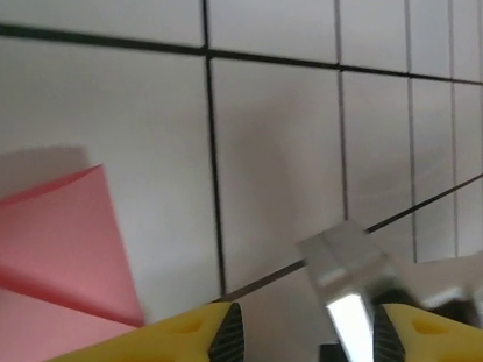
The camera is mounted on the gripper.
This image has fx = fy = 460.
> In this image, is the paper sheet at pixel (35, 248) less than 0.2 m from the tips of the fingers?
yes
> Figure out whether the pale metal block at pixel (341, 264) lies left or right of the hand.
right
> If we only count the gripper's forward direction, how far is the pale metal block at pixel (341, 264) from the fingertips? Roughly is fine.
4 cm
